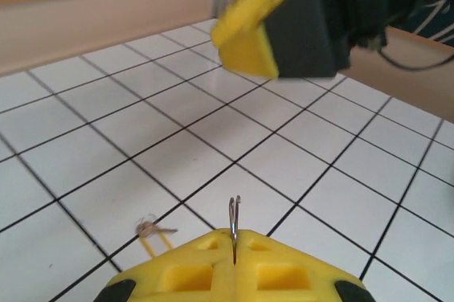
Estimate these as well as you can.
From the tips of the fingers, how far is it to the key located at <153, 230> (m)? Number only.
0.270
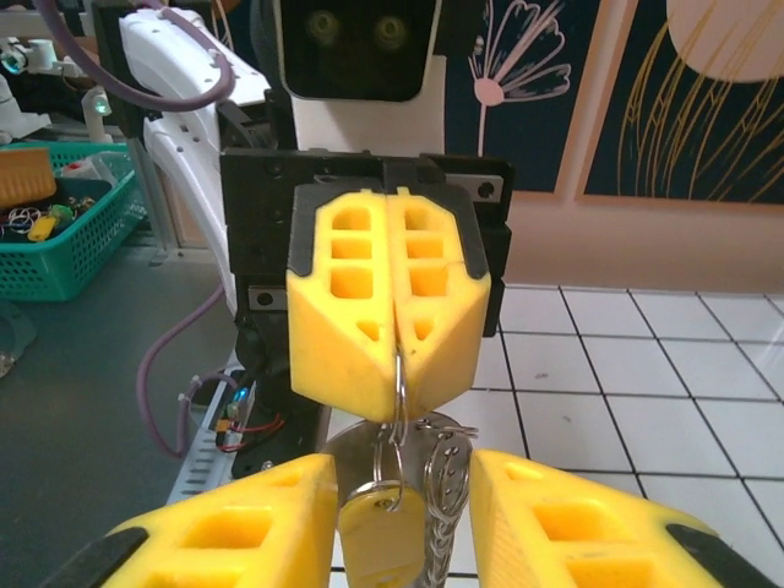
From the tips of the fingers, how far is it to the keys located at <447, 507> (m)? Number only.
0.045
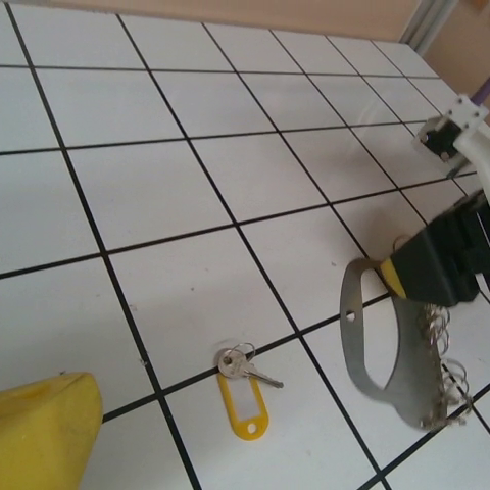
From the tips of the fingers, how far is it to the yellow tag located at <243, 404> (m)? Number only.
0.161
